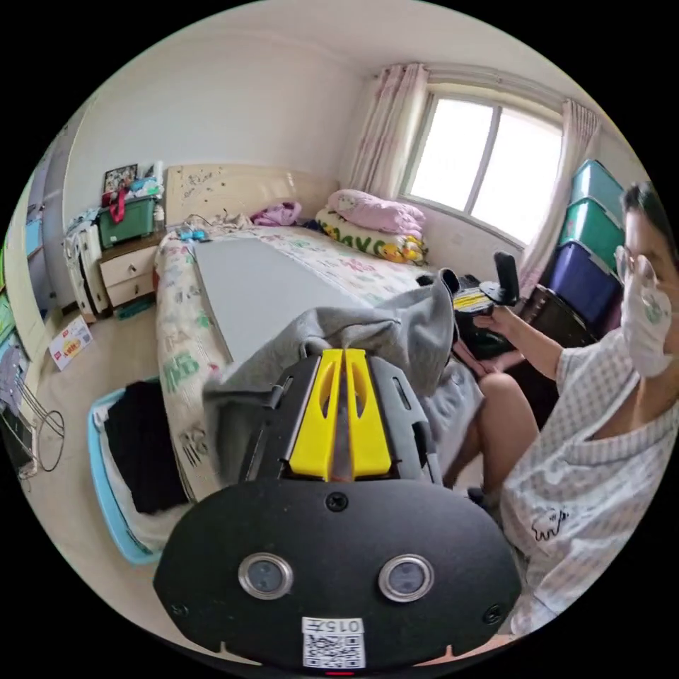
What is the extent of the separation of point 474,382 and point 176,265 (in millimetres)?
1444

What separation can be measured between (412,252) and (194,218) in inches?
76.99

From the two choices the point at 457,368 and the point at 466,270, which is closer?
the point at 457,368

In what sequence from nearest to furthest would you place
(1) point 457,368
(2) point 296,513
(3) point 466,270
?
(2) point 296,513, (1) point 457,368, (3) point 466,270

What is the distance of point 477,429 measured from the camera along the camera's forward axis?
0.484 metres

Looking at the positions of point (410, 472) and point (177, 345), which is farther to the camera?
point (177, 345)

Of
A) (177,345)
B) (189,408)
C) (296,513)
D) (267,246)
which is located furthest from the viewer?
(267,246)

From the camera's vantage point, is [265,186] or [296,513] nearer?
[296,513]

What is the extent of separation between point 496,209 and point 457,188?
499mm

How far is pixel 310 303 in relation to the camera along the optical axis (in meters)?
0.681

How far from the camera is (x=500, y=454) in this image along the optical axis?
1.338 ft

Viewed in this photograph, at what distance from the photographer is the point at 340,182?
218.2 cm

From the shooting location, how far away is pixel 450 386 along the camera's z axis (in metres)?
0.478

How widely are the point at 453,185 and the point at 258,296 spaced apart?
7.930ft

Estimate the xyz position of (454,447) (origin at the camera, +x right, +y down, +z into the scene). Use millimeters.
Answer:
(240, 218, 353)

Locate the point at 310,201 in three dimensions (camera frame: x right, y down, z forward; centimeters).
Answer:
(-41.4, -183.5, 213.3)

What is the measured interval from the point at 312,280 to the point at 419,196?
209.1cm

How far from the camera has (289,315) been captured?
1.952 ft

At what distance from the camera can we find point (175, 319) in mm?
515

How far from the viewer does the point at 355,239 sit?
5.300ft

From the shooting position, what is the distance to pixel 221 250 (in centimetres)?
99.6

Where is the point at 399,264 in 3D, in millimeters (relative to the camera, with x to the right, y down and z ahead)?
(486, -686, 1555)

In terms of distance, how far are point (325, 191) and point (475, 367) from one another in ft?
9.039
